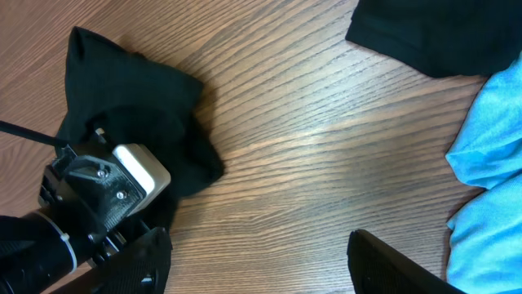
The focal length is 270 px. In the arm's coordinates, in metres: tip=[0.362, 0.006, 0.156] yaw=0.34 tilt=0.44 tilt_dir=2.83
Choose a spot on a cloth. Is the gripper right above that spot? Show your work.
Cloth: pixel (452, 37)
Going straight down, the gripper lands at: (321, 156)
Error right in the picture ≈ 0.088 m
Error up in the picture ≈ 0.095 m
Picture right, in the arm's axes = (cos(yaw), sin(yaw)) = (cos(0.34), sin(0.34)) = (0.943, 0.333)
Picture up, in the arm's axes = (-sin(yaw), cos(yaw)) = (-0.333, 0.943)
Move = error right × picture right + error up × picture up = 0.088 × (0.943, 0.333) + 0.095 × (-0.333, 0.943) = (0.051, 0.119) m
Target = tip + move = (0.362, 0.006) + (0.051, 0.119) = (0.413, 0.125) m
Length of the move = √(0.051² + 0.119²) = 0.129 m
Lined up (within 0.02 m)? 0.129 ≥ 0.02, so no
